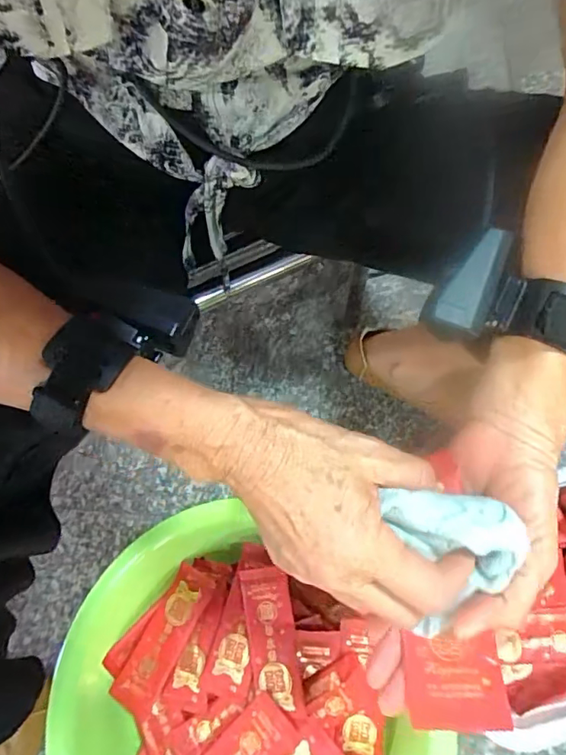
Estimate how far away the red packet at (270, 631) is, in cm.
49.3
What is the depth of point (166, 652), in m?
0.512
